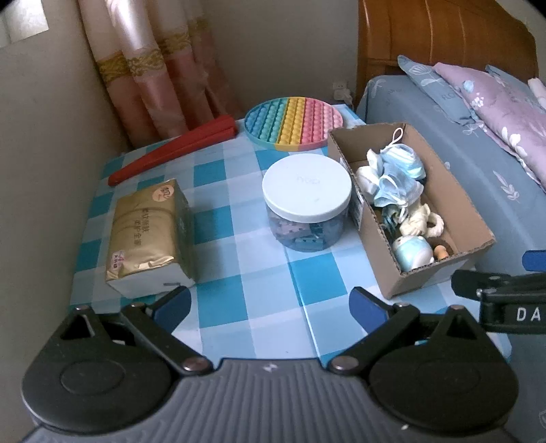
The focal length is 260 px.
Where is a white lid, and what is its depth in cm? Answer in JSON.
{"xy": [306, 188], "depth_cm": 26.9}
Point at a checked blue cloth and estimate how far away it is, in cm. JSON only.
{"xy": [264, 299], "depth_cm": 27.3}
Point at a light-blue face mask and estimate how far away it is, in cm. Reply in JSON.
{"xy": [399, 154], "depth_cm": 30.5}
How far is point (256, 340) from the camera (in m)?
0.246
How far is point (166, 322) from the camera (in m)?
0.103
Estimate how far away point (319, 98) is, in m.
1.173
